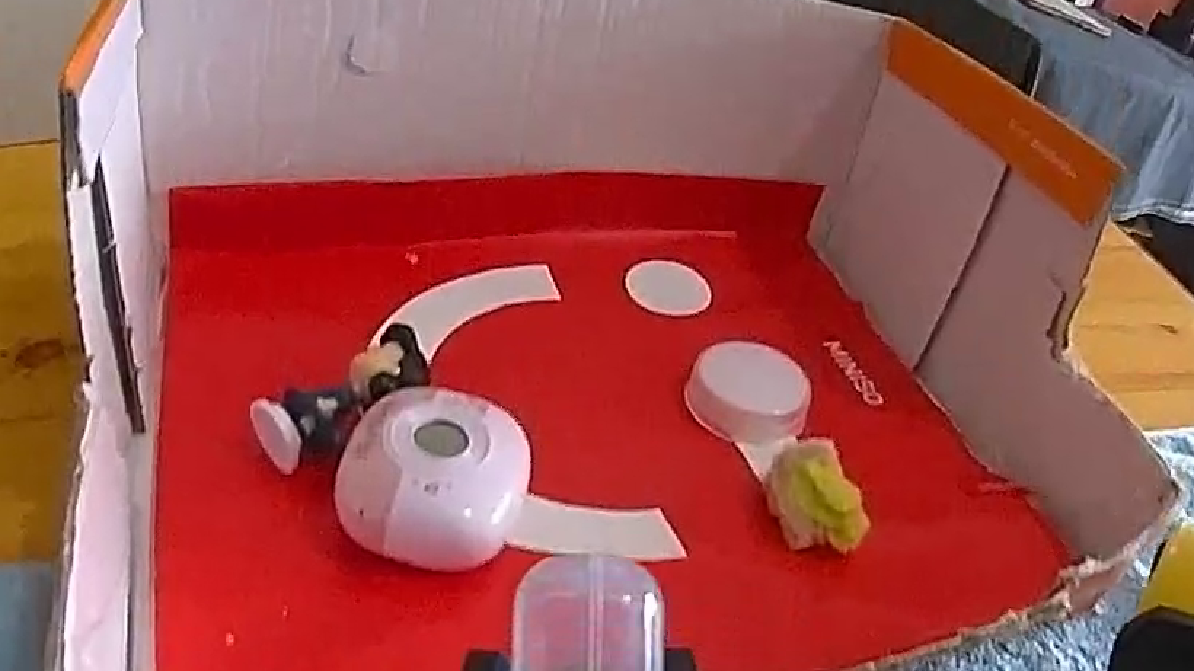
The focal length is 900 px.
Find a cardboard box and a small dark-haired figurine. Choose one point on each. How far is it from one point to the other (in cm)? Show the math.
Cardboard box: at (960, 198), depth: about 29.0 cm
Small dark-haired figurine: at (297, 428), depth: about 22.8 cm
Offset in the image plane: about 22.6 cm
Depth offset = 29.0 - 22.8 = 6.2 cm
Distance = sqrt(offset in the image plane^2 + depth offset^2) = sqrt(22.6^2 + 6.2^2) = 23.4 cm
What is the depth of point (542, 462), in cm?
25.2
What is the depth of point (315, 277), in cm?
29.5
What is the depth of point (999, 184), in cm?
27.1
